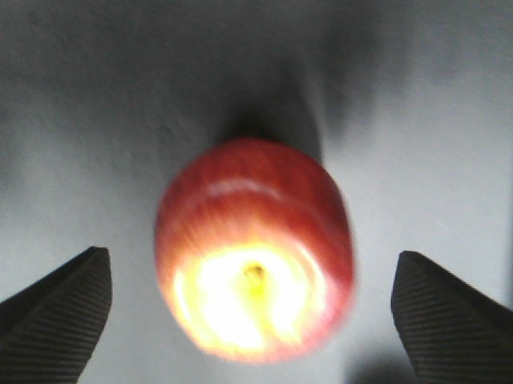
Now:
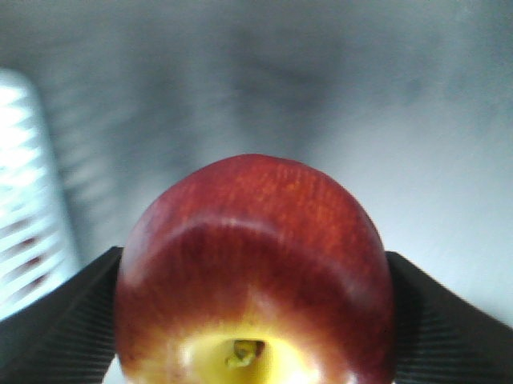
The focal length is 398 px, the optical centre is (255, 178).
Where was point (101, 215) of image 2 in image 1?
out of view
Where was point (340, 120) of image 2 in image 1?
[127, 151]
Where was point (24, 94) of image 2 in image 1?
out of view
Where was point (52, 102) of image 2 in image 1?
out of view
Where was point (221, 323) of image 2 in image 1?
moved
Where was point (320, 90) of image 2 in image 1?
[83, 111]
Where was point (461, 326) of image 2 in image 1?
on the gripper
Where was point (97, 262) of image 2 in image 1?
on the gripper
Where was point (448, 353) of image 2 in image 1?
on the gripper
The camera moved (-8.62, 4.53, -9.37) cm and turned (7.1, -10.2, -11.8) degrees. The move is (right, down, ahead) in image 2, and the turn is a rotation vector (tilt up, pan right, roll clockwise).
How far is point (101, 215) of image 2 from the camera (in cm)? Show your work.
Same point in image 1: out of view, so can't triangulate
Depth ≈ 35.2 cm
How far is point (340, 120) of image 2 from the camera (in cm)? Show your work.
Same point in image 1: (127, 151)
Lens distortion: small
With the camera's turn undone = (127, 151) rotated by (-7.1, 10.2, 11.8) degrees = (204, 183)
Shift in x = 204 − 340 = -136 px
Pixels from centre = 204 − 255 = -51 px
Depth = (focal length × move right − pixels from centre × move ahead) ÷ shift = (398 × (-8.62) − (-51) × (-9.37)) ÷ (-136) = (-3430.76 − 477.87) ÷ (-136) = -3908.63 ÷ (-136) = 28.7 cm
